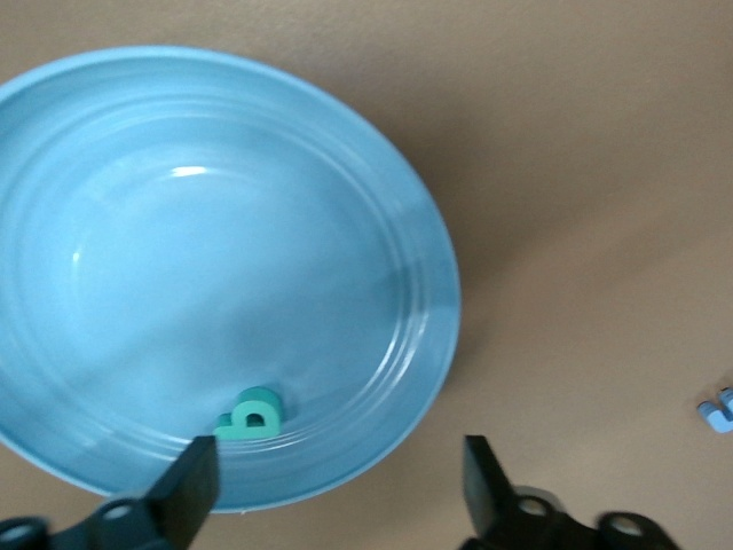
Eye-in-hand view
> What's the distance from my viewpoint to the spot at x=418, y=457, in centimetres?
24.3 cm.
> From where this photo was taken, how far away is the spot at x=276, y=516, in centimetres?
24.7 cm.
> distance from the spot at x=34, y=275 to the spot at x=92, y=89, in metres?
0.079 m.
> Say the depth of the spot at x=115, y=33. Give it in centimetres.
15.2 cm.
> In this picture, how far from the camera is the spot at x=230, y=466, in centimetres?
21.2 cm.
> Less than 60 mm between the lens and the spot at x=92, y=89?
No.
